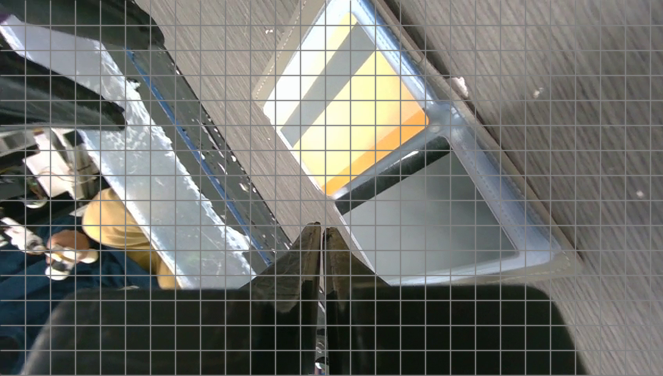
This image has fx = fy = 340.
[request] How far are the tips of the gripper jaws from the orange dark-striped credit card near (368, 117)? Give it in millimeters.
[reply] About 54 millimeters.
